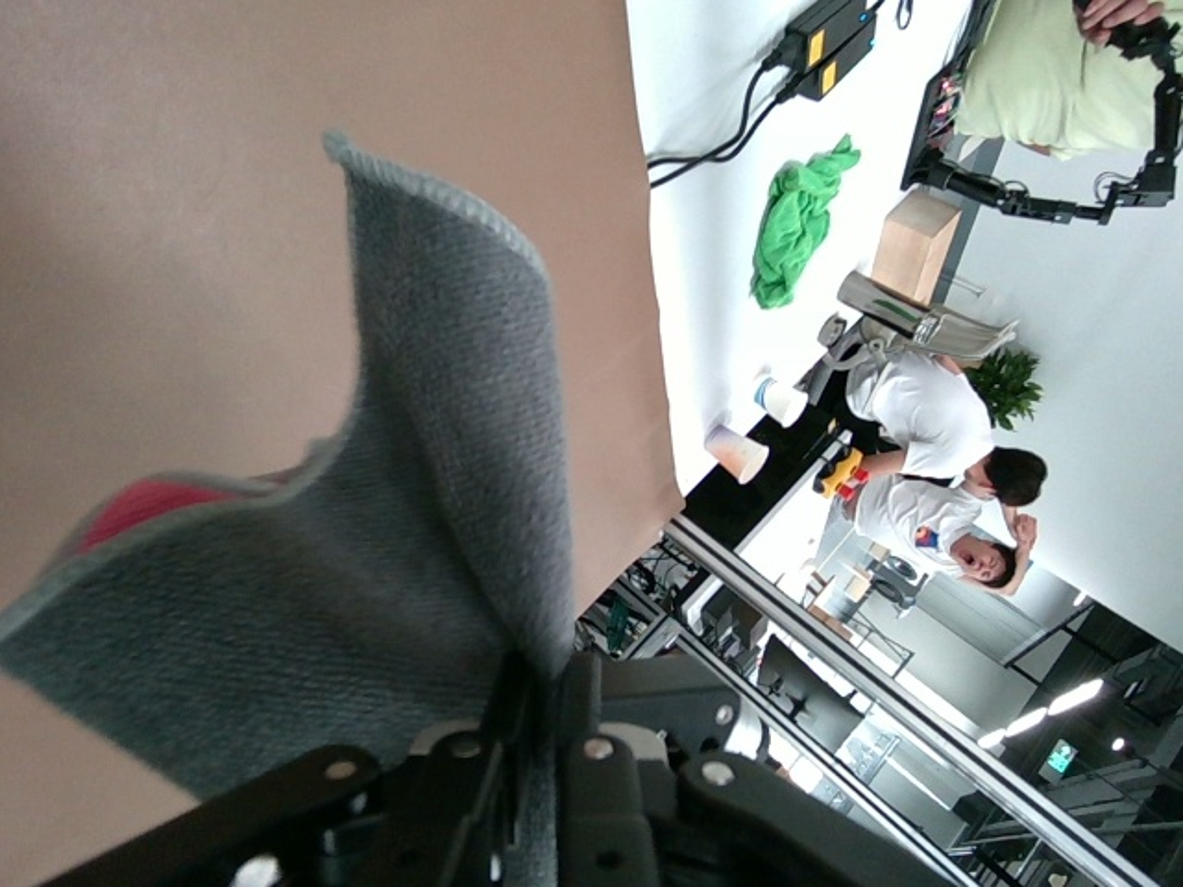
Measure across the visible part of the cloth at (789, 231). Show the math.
True size ≈ 20.9 cm
Opposite edges: (759, 304), (822, 154)
Apparent size = √((822 − 759)² + (304 − 154)²) = 163 px
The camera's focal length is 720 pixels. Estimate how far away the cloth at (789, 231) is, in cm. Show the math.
Depth = focal length × true size / apparent size = 720 × 20.9 / 163 = 92.3 cm
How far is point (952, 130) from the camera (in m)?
1.251
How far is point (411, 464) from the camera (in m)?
0.154
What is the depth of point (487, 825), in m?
0.103
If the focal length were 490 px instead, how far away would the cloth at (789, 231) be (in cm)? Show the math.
Depth = focal length × true size / apparent size = 490 × 20.9 / 163 = 62.8 cm
